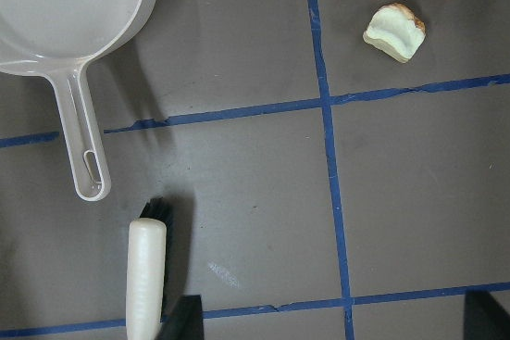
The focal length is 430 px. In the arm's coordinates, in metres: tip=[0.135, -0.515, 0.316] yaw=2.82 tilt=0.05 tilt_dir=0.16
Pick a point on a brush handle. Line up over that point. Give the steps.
Brush handle: at (146, 246)
Spot straight below the gripper: (321, 161)
Error right in the picture ≈ -0.182 m
Error up in the picture ≈ -0.077 m
Picture right, in the arm's axes = (cos(yaw), sin(yaw)) = (cos(2.82), sin(2.82)) = (-0.949, 0.316)
Picture up, in the arm's axes = (-sin(yaw), cos(yaw)) = (-0.316, -0.949)
Move = error right × picture right + error up × picture up = -0.182 × (-0.949, 0.316) + (-0.077) × (-0.316, -0.949) = (0.197, 0.016) m
Target = tip + move = (0.135, -0.515) + (0.197, 0.016) = (0.332, -0.499) m
Distance to move = √(0.197² + 0.016²) = 0.198 m
Lined up to begin with (within 0.02 m)? 0.198 ≥ 0.02, so no
